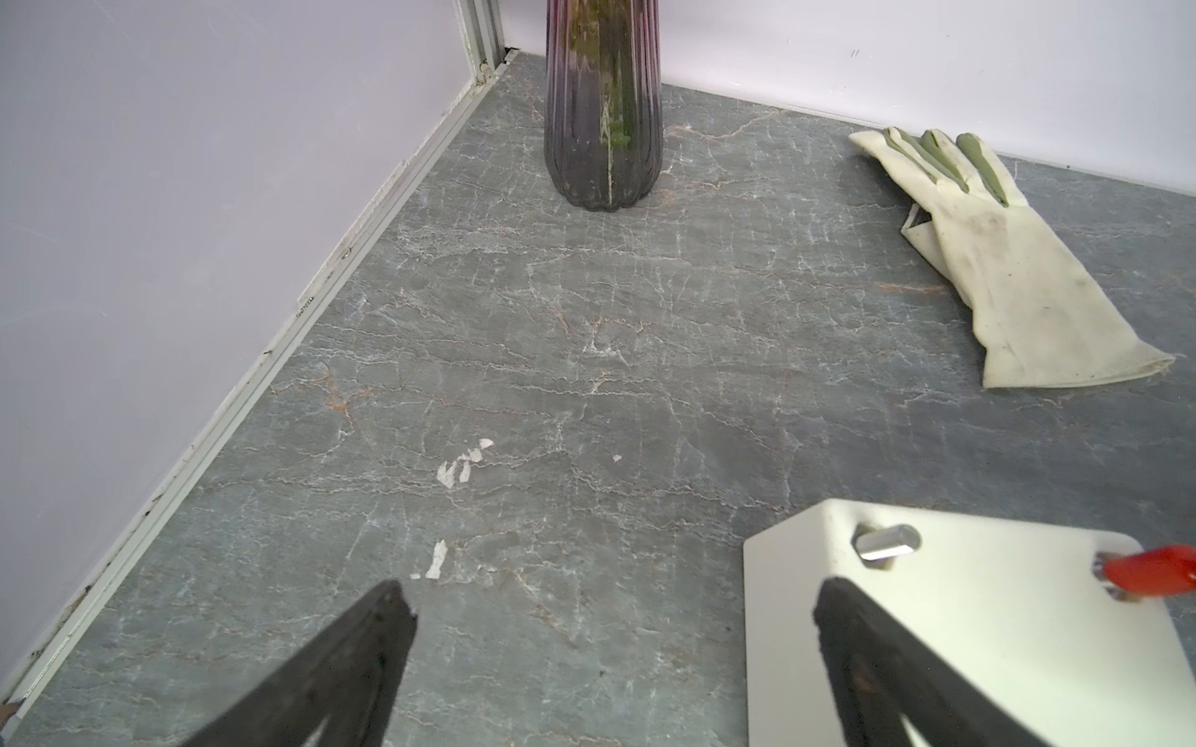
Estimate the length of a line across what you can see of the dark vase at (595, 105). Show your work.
Actual size ≈ 8.8 cm
Edge pixels: (545, 105), (660, 105)
Apparent size = 660 - 545 = 115 px
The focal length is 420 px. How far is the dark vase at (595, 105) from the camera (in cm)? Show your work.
Distance from the camera = focal length * actual size / apparent size = 420 * 8.8 / 115 = 32.1 cm
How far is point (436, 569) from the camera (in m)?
0.243
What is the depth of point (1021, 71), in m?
0.376
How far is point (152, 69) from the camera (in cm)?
24.3
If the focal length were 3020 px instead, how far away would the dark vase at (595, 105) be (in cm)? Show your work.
Distance from the camera = focal length * actual size / apparent size = 3020 * 8.8 / 115 = 231.1 cm
